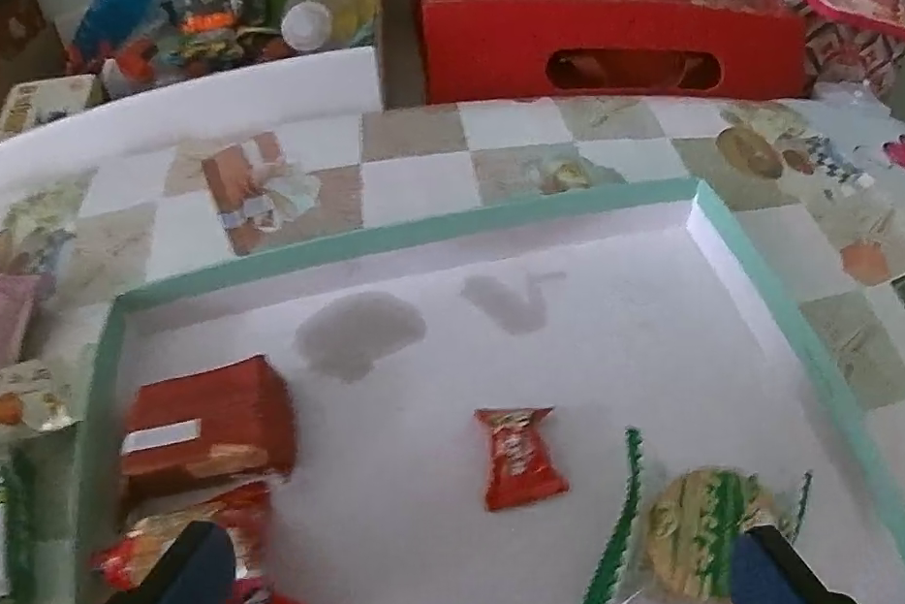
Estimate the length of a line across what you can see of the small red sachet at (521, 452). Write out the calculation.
Actual size: about 3.5 cm
Endpoints: (516, 409), (528, 505)
Size in pixels = sqrt((528 - 516)^2 + (505 - 409)^2) = 97 px
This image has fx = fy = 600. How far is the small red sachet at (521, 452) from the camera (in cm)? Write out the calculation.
Distance = focal length * actual size / size in pixels = 600 * 3.5 / 97 = 21.6 cm
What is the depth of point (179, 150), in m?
0.34
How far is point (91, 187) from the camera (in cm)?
31.9
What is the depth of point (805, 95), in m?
0.47
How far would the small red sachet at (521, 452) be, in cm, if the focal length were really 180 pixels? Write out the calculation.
Distance = focal length * actual size / size in pixels = 180 * 3.5 / 97 = 6.5 cm
